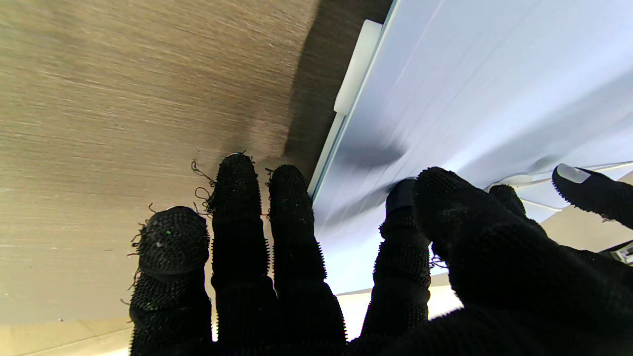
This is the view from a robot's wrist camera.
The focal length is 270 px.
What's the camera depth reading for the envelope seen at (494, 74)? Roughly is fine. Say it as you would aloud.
ten centimetres
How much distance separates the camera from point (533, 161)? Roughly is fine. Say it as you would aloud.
fifteen centimetres
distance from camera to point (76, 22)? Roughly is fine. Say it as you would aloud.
seven centimetres
